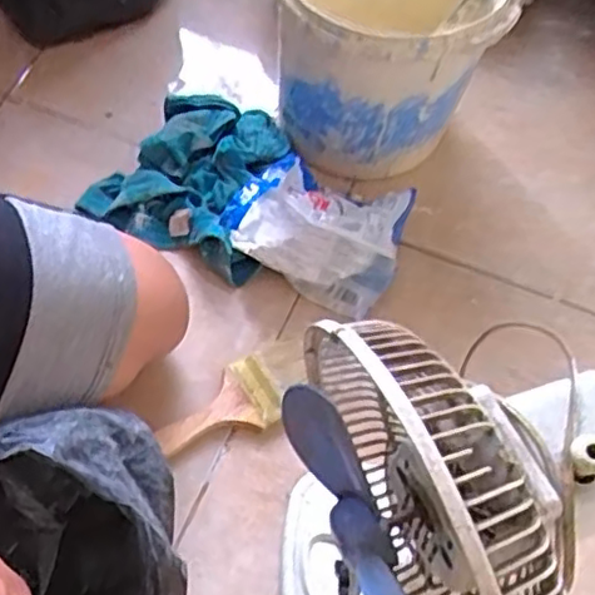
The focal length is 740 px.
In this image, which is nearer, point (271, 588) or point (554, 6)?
point (271, 588)

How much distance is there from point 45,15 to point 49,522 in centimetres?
61.5

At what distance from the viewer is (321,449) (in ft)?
1.292

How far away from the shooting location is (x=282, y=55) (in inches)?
27.75

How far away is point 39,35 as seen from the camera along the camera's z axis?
2.806ft

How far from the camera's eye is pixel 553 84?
0.869 m

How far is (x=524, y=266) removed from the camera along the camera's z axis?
755mm

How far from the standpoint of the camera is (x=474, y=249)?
768mm

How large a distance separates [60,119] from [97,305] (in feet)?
1.215

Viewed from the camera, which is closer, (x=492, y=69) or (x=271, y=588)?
(x=271, y=588)

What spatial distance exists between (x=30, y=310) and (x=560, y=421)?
333mm

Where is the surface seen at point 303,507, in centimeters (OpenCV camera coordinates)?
(0.4, 17.1, 59.8)

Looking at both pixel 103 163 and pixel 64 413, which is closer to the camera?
pixel 64 413

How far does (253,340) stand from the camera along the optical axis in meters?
0.698

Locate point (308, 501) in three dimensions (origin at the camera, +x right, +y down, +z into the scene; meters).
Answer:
(0.008, 0.166, 0.599)

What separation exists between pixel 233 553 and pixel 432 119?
1.464 ft

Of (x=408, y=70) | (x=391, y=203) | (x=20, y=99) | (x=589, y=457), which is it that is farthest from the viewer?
(x=20, y=99)

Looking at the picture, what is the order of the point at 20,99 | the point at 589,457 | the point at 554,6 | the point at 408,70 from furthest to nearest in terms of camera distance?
the point at 554,6 > the point at 20,99 > the point at 408,70 > the point at 589,457

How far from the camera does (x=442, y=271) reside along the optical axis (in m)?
0.767

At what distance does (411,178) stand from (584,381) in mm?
431

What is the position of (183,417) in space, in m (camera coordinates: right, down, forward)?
(-0.102, 0.107, 0.648)

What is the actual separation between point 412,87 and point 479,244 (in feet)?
0.603

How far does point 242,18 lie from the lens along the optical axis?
2.961 feet
